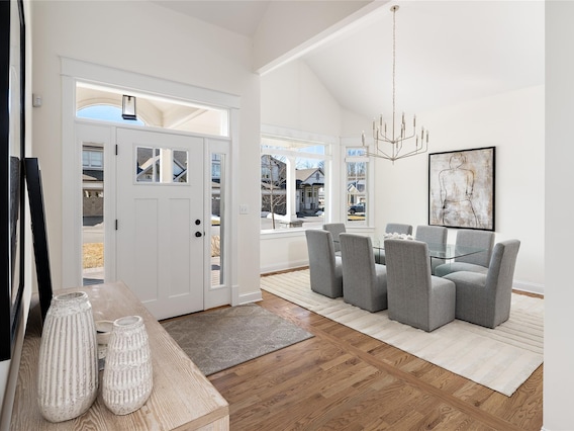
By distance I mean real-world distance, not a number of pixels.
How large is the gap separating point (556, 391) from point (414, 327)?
64.4 inches

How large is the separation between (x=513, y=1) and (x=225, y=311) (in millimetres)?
4591

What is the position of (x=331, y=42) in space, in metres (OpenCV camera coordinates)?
(0.72, -2.78, 5.27)

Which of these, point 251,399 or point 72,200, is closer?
point 251,399

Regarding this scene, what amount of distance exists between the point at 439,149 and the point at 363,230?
208 cm

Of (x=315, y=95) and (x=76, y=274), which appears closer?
(x=76, y=274)

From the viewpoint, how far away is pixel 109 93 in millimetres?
3213

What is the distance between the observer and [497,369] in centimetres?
252

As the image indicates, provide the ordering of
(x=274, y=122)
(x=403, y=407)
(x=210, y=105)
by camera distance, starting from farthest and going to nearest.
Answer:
(x=274, y=122) > (x=210, y=105) > (x=403, y=407)

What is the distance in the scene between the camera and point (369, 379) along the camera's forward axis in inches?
94.4

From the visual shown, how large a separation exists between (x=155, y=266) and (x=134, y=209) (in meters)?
0.63

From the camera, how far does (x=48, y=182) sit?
2792mm

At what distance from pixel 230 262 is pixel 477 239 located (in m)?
3.20

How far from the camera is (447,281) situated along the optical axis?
339cm

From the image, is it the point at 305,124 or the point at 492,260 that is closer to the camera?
the point at 492,260

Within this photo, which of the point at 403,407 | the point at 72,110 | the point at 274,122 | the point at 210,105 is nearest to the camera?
the point at 403,407

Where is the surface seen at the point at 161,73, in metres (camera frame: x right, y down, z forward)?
(-1.28, -1.45, 3.33)

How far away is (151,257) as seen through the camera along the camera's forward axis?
3.39 m

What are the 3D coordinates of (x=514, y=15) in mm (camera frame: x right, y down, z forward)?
(2525, -2213, 3631)

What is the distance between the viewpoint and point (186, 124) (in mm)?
3642

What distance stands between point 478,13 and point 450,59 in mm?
798

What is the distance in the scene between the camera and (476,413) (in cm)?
203

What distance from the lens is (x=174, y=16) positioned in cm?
339
